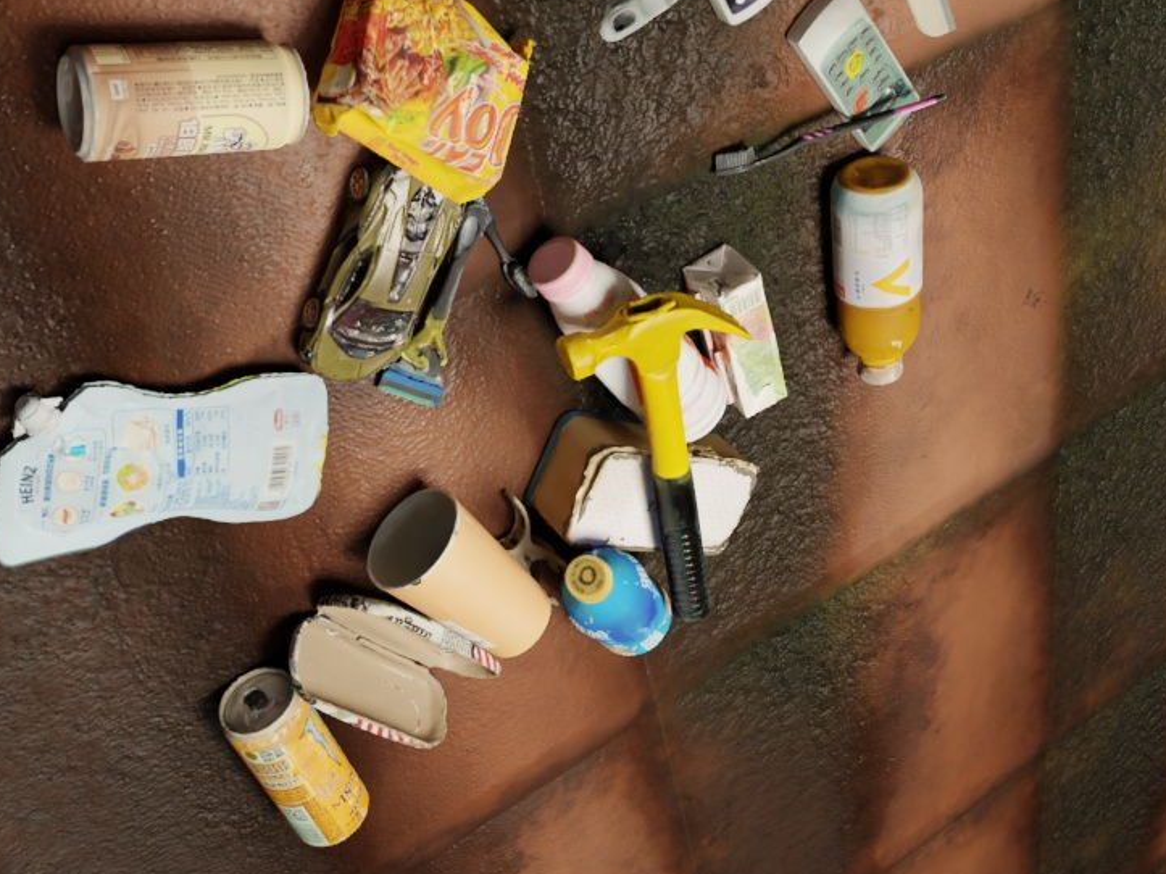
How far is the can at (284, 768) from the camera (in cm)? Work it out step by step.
Edges: (236, 679), (351, 835)
Real size ≈ 13.6 cm
Apparent size = √((351 − 236)² + (835 − 679)²) = 194 px
Focal length ≈ 1480 px
Distance = focal length × real size / apparent size = 1480 × 13.6 / 194 = 103.8 cm
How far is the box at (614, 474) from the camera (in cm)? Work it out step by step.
Edges: (534, 471), (746, 510)
Real size ≈ 16.1 cm
Apparent size = √((746 − 534)² + (510 − 471)²) = 216 px
Distance = focal length × real size / apparent size = 1480 × 16.1 / 216 = 110.3 cm
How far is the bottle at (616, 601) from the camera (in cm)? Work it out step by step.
Edges: (579, 554), (650, 651)
Real size ≈ 8.8 cm
Apparent size = √((650 − 579)² + (651 − 554)²) = 120 px
Distance = focal length × real size / apparent size = 1480 × 8.8 / 120 = 108.5 cm
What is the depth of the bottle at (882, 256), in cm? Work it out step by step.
Edges: (876, 154), (876, 384)
Real size ≈ 17.8 cm
Apparent size = 384 − 154 = 230 px
Distance = focal length × real size / apparent size = 1480 × 17.8 / 230 = 114.5 cm
